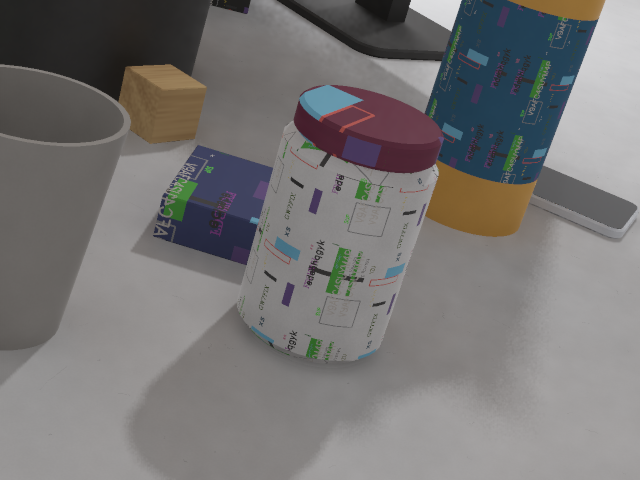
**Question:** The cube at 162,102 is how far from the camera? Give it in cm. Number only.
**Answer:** 76.7

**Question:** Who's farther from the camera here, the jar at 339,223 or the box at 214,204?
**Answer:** box

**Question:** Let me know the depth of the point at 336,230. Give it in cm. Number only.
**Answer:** 54.9

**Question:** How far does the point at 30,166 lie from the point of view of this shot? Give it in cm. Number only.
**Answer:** 47.3

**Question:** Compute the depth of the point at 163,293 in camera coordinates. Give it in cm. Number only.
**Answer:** 60.7

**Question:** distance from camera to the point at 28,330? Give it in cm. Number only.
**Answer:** 52.4

